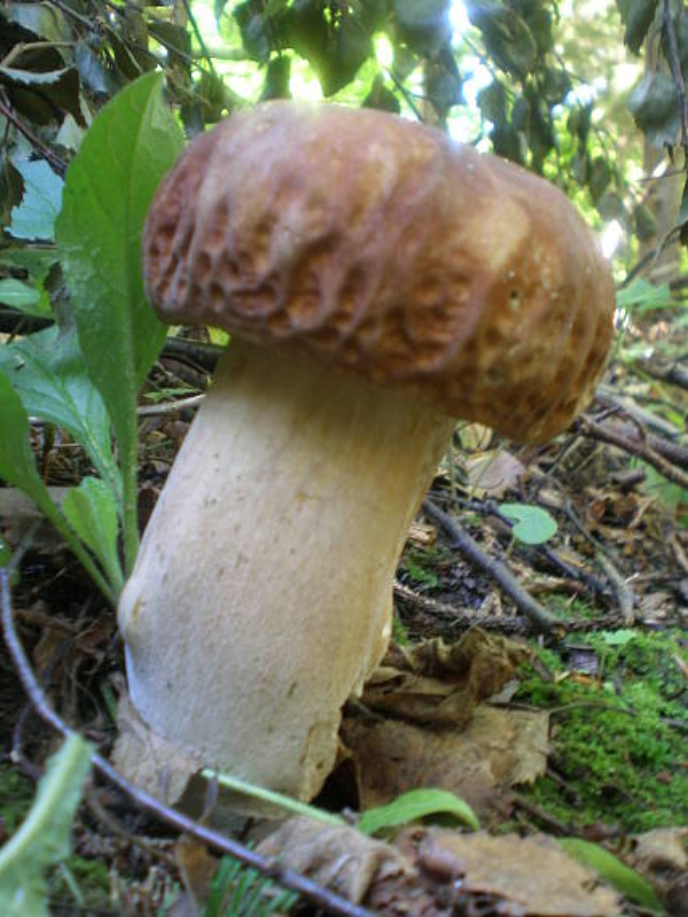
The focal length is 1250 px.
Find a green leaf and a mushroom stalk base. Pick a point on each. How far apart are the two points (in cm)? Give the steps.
Green leaf: at (114, 258), depth ≈ 30.4 cm
Mushroom stalk base: at (274, 567), depth ≈ 27.8 cm
Offset across the image ≈ 8.3 cm
Depth offset = 30.4 - 27.8 = 2.6 cm
Total distance = √(offset across the image² + depth offset²) = √(8.3² + 2.6²) = 8.7 cm
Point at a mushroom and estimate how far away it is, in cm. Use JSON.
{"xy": [331, 406], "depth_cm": 27.5}
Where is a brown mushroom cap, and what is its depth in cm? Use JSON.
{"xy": [388, 259], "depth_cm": 24.8}
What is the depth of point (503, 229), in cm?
25.2
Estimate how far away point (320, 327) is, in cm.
25.1
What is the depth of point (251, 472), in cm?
27.9
